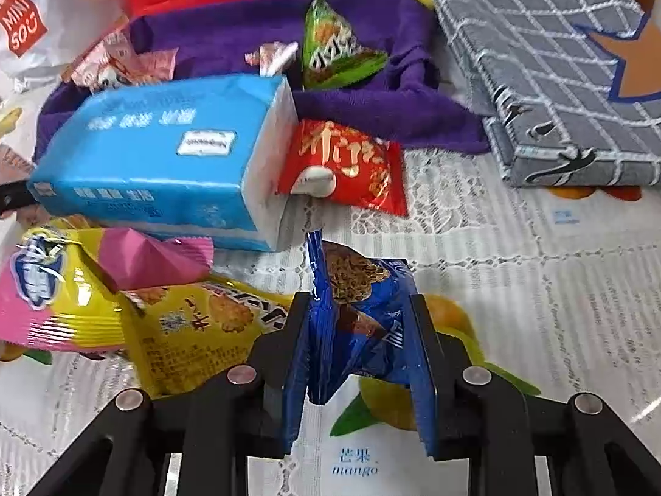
1. Let me check the distance from the red packet located at <332, 161> to the grey checked cloth located at <515, 18>.
Close to 10 inches.
2. In terms of distance to the camera, which is greater: the red packet located at <332, 161> or the grey checked cloth located at <515, 18>?
My answer is the grey checked cloth.
3. what length is the red packet located at <332, 161>
Approximately 3 inches.
